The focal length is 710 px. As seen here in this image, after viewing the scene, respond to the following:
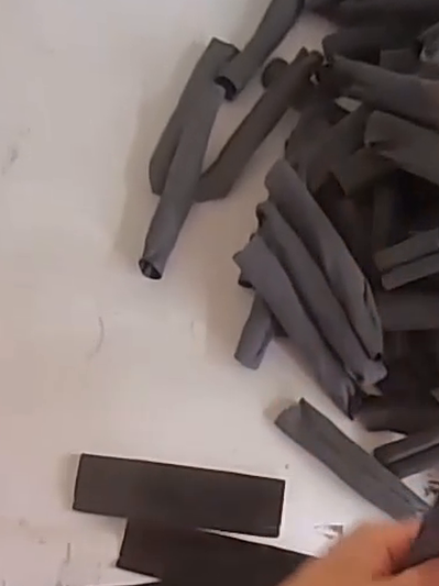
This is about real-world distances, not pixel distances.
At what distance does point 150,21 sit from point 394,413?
0.531 meters

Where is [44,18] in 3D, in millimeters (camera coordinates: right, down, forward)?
(-193, -299, 861)

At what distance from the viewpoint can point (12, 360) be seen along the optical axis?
0.679 metres

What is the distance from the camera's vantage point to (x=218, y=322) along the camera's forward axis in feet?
2.280

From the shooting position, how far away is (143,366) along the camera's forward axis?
26.53 inches

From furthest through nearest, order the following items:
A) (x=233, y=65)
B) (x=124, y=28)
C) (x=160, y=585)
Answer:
1. (x=124, y=28)
2. (x=233, y=65)
3. (x=160, y=585)

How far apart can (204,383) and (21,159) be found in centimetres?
30.0

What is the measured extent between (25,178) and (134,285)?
0.532ft

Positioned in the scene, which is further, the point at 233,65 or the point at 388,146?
the point at 233,65

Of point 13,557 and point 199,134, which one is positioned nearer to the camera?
point 13,557

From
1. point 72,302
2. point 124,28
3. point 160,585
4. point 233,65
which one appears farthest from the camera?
point 124,28

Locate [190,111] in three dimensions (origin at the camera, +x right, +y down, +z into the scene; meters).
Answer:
(-0.027, -0.175, 0.742)

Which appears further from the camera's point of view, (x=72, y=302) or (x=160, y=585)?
(x=72, y=302)

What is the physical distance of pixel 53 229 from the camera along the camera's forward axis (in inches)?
28.84

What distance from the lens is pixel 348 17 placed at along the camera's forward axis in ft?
2.546

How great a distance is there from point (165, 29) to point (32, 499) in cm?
54.8

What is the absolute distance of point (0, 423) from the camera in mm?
660

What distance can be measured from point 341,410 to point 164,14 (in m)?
0.508

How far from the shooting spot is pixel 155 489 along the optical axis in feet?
2.072

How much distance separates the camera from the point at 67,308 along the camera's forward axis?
0.698 m

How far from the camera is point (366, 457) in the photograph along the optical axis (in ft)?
2.022

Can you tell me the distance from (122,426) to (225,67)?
0.381 m

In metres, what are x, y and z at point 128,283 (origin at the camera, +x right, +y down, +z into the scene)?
(-0.088, -0.007, 0.705)
